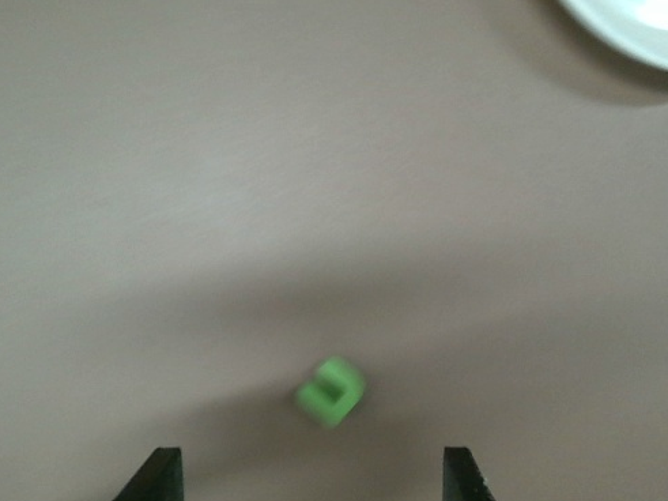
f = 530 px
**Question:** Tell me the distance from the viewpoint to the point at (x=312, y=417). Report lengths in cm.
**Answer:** 25.3 cm

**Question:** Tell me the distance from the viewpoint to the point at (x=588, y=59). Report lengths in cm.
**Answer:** 26.5 cm

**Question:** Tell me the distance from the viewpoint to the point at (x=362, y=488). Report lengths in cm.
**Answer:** 25.7 cm

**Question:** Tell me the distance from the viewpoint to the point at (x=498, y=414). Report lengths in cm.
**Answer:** 26.4 cm

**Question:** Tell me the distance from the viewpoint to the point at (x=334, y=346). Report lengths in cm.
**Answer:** 25.3 cm

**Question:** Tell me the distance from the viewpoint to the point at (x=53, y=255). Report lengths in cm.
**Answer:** 23.7 cm

